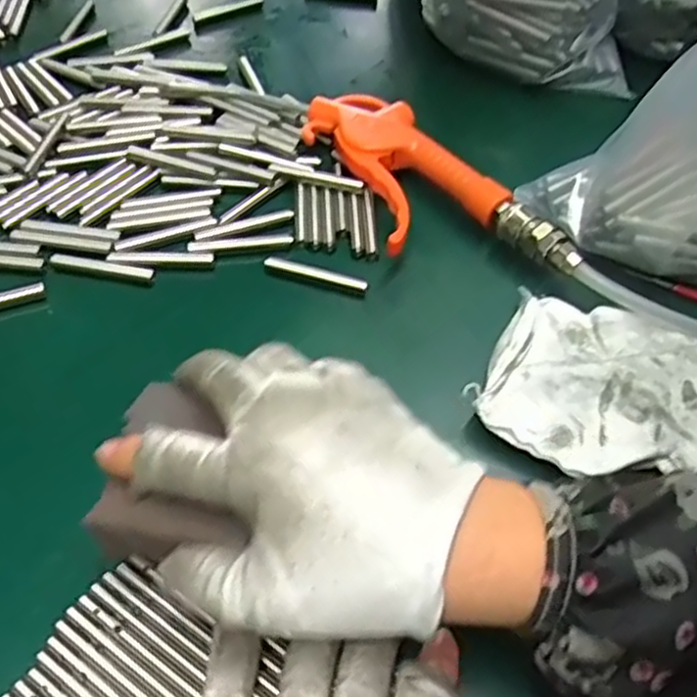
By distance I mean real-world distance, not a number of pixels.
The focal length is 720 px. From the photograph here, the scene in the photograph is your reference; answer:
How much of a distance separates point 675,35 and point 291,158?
0.29m

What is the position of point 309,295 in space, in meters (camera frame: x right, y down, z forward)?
(-0.021, -0.029, 0.395)

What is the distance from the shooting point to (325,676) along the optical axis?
0.26 m

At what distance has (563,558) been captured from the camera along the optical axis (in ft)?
0.76

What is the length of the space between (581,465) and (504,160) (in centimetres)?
28.6

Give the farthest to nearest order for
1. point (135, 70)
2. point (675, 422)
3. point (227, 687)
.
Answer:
point (135, 70) > point (675, 422) > point (227, 687)

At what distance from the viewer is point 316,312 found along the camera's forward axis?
1.290 feet

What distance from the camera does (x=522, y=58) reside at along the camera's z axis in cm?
48.7

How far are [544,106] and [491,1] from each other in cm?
8.2

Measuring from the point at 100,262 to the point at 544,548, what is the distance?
0.28 metres

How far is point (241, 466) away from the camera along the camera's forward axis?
244mm

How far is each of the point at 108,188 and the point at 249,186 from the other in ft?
0.28

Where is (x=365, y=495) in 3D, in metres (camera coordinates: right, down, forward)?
(0.006, 0.048, 0.236)

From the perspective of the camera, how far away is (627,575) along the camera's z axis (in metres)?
0.23

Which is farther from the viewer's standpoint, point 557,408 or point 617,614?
point 557,408

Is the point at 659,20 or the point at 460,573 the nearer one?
the point at 460,573

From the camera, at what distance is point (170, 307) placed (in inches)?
15.45

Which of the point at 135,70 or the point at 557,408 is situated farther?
the point at 135,70

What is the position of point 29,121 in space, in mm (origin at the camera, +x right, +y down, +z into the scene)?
(-205, -146, 464)

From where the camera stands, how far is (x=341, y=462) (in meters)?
0.24

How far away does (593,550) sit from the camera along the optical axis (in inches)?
9.12

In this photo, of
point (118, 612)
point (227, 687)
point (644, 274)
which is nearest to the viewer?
point (227, 687)

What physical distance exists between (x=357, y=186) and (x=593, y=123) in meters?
0.19
